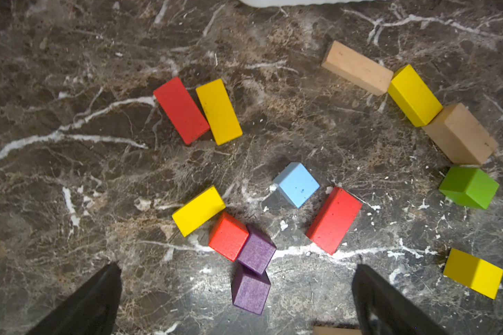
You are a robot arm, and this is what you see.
> If the image is given a quarter turn counterclockwise, would the light blue building block at (297, 183) end up below or above the red block at (184, 114)?
Above
> After rotating the image 360 degrees, does the light blue building block at (297, 183) appear to the left of the red block at (184, 114)?
No
> If the photo is revealed on screen with a downward wipe, which of the red block at (184, 114) or the light blue building block at (297, 183) shows up first?
The red block
